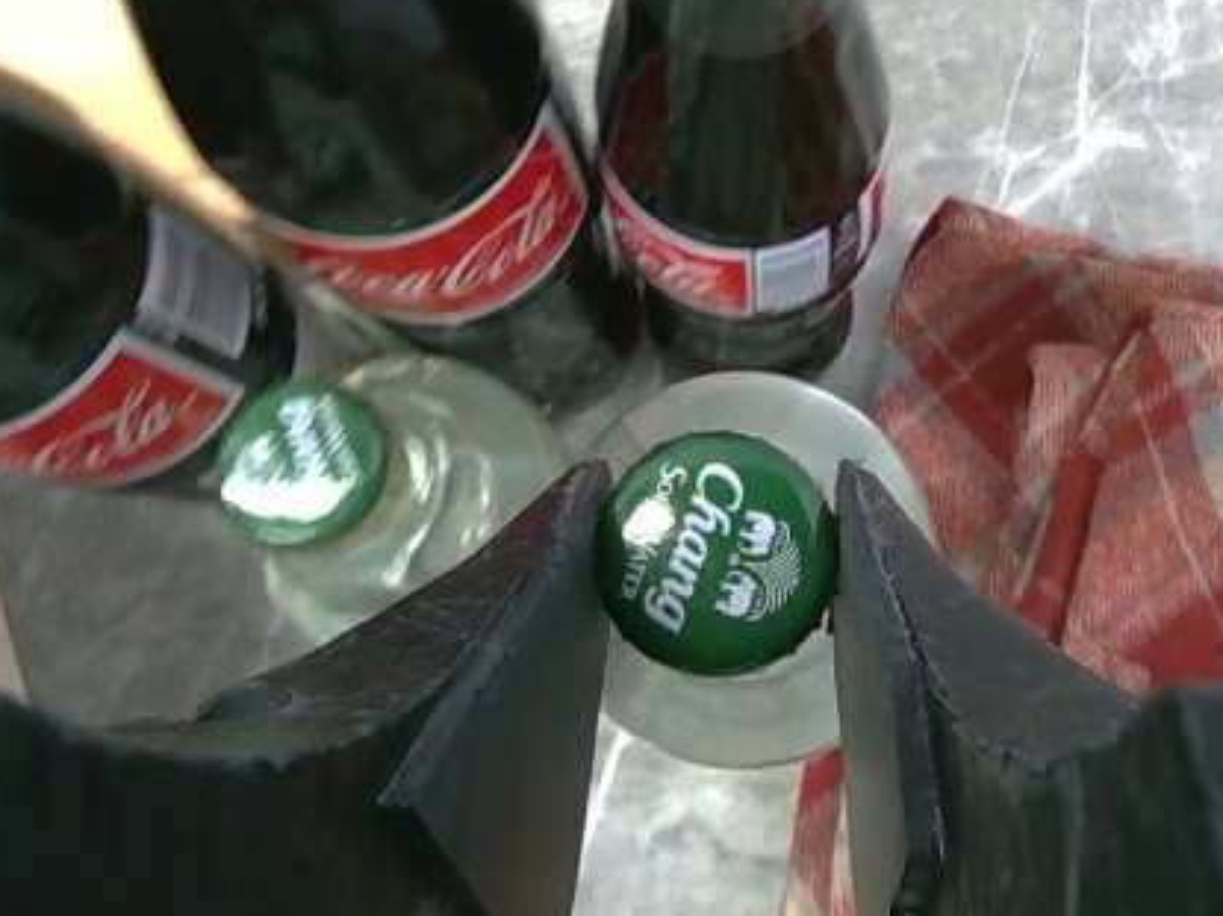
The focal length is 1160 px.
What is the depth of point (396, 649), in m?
0.087
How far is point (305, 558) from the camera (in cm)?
18.6
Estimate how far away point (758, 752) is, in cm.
17.2
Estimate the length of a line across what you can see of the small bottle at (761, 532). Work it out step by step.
Actual size ~ 5.8 cm
Edge pixels: (753, 376), (775, 761)
Size in the image = sqrt((775 - 753)**2 + (761 - 376)**2) = 386 px
